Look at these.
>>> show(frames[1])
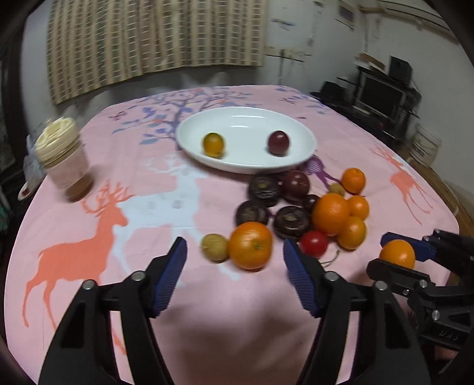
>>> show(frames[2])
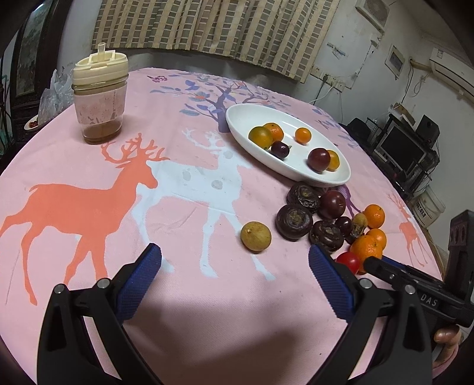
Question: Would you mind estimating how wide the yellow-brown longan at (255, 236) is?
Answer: 28 millimetres.

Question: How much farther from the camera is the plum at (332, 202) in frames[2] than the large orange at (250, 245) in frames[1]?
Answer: 57 millimetres.

